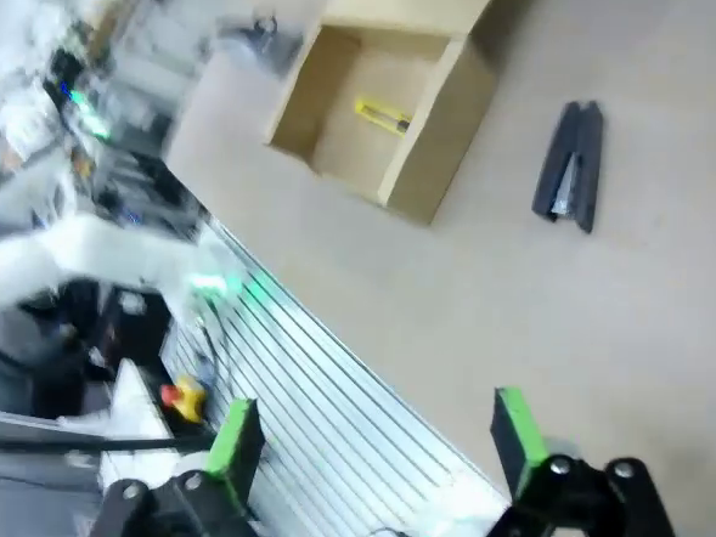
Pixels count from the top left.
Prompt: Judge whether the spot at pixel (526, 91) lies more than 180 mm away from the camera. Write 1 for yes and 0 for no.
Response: 1

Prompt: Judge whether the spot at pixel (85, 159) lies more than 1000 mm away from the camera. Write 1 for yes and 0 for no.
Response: 1

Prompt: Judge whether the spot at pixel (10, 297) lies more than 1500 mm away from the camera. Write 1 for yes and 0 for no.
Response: 0

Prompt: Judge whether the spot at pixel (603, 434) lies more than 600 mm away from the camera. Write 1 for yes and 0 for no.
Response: 0

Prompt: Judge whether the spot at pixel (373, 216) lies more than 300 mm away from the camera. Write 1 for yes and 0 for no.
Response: 1

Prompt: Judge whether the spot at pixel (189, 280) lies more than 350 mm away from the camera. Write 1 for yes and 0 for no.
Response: 1

